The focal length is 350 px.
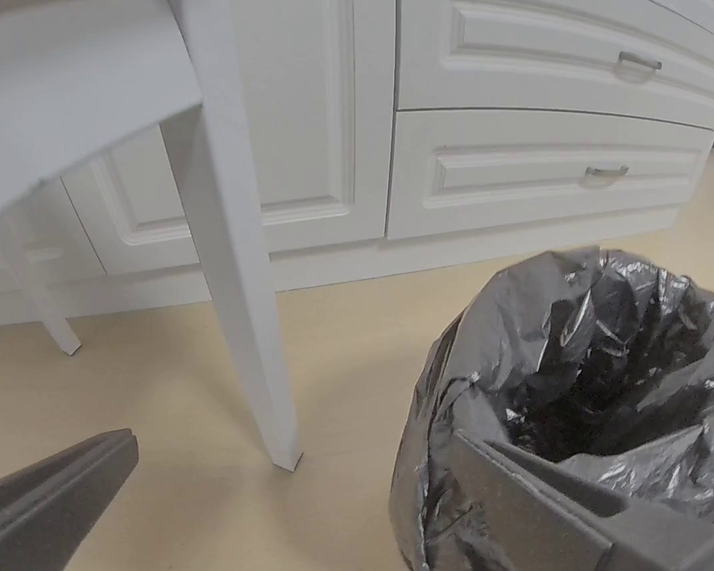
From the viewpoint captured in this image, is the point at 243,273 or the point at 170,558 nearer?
the point at 243,273

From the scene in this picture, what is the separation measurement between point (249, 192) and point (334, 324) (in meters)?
0.363

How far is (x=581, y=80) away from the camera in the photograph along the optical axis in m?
0.393

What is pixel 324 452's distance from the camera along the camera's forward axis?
351 mm

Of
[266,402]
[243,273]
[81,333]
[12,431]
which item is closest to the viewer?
[243,273]

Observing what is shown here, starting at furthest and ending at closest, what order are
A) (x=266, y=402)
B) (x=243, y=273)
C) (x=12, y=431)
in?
1. (x=12, y=431)
2. (x=266, y=402)
3. (x=243, y=273)

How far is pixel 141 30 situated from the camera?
0.064 meters

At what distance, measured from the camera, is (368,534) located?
11.53 inches

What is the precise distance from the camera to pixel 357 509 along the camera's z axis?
30.9 centimetres

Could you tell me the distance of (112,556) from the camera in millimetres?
234

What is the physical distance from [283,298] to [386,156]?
0.844 ft

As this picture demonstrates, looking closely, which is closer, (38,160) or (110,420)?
(38,160)

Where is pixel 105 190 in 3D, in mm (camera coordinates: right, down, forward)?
(-294, -112, 329)

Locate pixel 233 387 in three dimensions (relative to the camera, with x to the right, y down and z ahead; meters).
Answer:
(-0.150, 0.129, 0.401)

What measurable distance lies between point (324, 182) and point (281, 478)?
13.34 inches

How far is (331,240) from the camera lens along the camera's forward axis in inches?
18.47

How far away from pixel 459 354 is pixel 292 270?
14.67 inches

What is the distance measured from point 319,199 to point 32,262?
0.422 metres

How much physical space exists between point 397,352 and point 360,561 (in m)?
0.250

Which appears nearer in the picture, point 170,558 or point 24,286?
point 170,558

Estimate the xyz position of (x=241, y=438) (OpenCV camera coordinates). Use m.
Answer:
(-0.124, 0.173, 0.353)

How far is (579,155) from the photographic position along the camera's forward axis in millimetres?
482

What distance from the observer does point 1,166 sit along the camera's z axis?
41 mm
